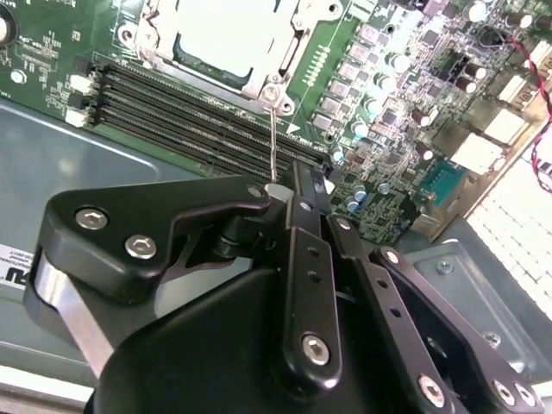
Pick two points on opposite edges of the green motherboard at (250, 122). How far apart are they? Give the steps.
Actual size: about 24.5 cm
Edge pixels: (67, 122), (527, 122)
Apparent size = 527 - 67 = 460 px
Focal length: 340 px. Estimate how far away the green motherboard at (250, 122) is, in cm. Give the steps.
Depth = focal length * actual size / apparent size = 340 * 24.5 / 460 = 18.1 cm
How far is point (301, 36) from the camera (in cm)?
17.7
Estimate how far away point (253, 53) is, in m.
0.179
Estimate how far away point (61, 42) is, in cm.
18.3
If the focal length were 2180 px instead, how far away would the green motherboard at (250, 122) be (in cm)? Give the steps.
Depth = focal length * actual size / apparent size = 2180 * 24.5 / 460 = 116.1 cm
